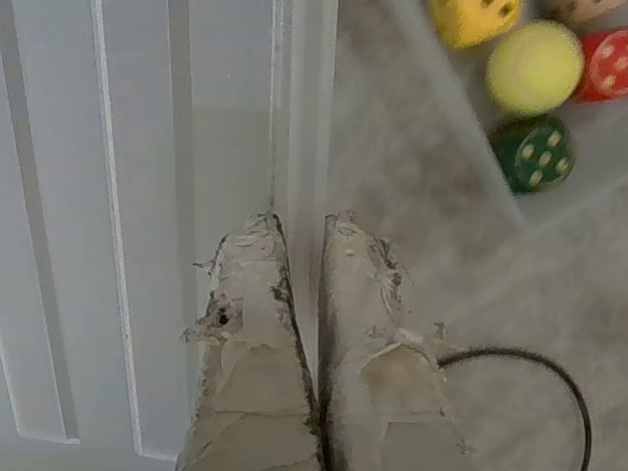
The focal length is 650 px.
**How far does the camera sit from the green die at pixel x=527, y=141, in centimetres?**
About 48.6 cm

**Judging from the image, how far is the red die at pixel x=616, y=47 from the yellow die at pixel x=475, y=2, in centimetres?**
About 11.3 cm

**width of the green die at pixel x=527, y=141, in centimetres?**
About 5.5 cm

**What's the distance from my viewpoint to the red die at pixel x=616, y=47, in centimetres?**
About 46.9 cm

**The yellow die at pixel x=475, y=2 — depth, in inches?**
About 18.0 in

